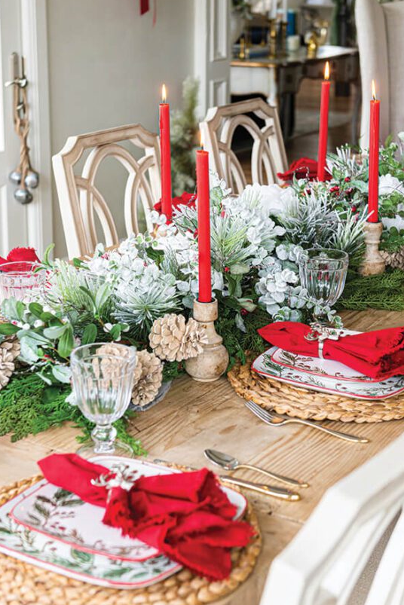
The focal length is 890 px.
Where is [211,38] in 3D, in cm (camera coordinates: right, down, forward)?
(4, -119, 400)

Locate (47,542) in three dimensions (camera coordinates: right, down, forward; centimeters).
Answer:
(-15, 23, 85)

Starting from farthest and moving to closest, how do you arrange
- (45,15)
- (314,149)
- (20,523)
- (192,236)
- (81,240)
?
(314,149) > (45,15) > (81,240) > (192,236) > (20,523)

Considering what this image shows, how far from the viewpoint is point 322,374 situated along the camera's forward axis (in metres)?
1.25

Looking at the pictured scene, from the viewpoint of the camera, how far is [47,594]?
2.58 feet

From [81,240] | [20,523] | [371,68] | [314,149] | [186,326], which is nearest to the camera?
[20,523]

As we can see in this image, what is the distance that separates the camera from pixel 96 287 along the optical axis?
4.21 feet

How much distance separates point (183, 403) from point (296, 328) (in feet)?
0.79

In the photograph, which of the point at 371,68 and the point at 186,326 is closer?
the point at 186,326

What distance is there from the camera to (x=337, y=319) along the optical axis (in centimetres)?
139

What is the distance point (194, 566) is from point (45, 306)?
0.55m

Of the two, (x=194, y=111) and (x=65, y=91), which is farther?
(x=194, y=111)

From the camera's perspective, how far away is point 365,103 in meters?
3.69

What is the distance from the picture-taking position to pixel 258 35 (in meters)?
7.15

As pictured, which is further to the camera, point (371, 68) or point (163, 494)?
point (371, 68)

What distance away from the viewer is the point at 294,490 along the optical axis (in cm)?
98

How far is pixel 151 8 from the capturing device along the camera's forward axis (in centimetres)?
368

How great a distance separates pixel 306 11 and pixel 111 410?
8362 mm

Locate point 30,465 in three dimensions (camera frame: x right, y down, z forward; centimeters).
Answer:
(-20, 19, 103)

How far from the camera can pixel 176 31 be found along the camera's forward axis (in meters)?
3.88

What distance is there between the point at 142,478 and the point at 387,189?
1.15 metres

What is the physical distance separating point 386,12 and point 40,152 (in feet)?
5.29

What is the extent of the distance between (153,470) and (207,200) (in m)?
0.38
